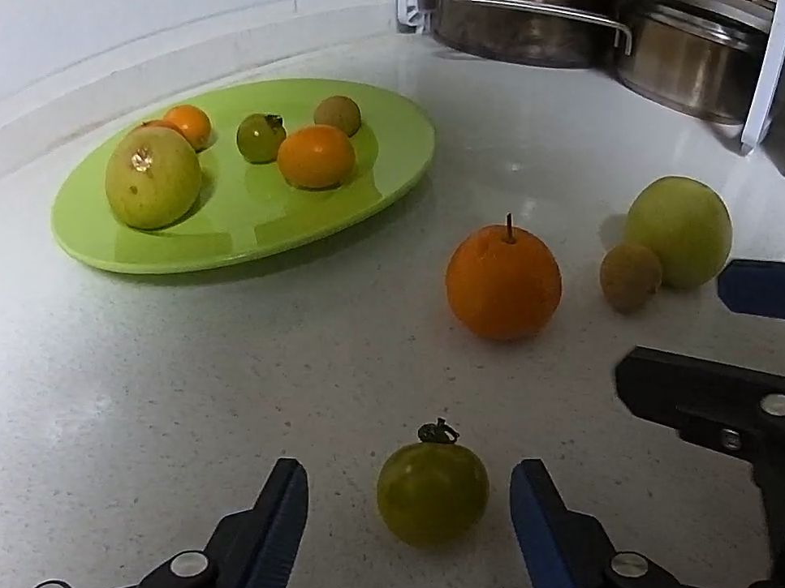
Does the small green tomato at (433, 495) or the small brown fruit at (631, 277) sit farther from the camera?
the small brown fruit

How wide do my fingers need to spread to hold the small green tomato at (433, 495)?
about 3cm

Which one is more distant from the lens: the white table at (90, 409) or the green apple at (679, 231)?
the green apple

